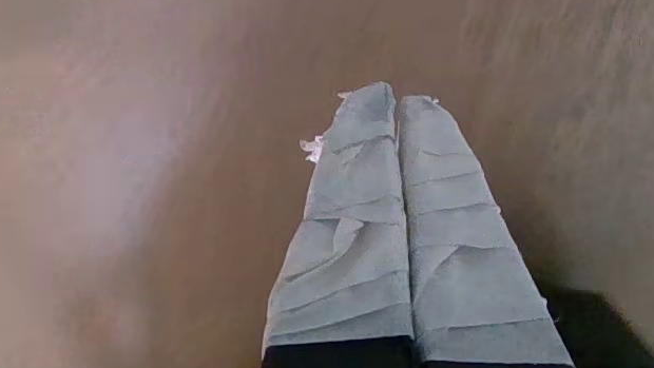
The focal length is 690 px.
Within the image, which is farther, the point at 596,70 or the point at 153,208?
the point at 596,70

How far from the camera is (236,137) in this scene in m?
0.536

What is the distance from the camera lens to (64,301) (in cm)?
57.6

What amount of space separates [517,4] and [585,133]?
21.4 cm

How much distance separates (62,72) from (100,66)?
24 mm

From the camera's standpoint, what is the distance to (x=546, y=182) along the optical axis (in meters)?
0.746

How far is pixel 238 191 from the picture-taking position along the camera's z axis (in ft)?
1.885

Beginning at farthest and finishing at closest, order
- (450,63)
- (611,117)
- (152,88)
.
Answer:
1. (611,117)
2. (450,63)
3. (152,88)

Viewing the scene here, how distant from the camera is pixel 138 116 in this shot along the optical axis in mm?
488

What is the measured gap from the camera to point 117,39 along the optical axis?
44.4 cm

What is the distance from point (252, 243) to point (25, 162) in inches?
8.44

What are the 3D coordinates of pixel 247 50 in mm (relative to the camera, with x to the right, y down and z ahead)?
(-57, -96, 487)

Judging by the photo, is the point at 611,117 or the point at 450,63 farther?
the point at 611,117

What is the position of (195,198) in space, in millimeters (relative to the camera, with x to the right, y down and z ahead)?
(-107, 12, 560)

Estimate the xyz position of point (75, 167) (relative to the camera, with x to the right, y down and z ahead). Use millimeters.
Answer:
(-181, -12, 494)

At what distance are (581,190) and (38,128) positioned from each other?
57.6cm

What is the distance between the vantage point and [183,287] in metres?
0.622

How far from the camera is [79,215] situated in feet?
1.720

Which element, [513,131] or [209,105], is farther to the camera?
[513,131]

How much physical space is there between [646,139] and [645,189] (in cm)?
9.1

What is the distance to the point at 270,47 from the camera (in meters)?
0.494

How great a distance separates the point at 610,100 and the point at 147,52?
1.560 ft

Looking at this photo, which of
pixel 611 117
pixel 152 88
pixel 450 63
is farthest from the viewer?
pixel 611 117
